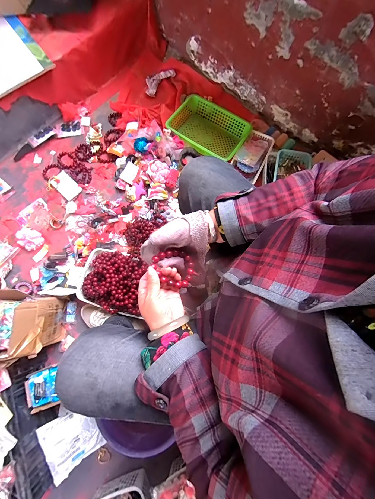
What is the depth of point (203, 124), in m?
0.885
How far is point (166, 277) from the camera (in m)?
0.397
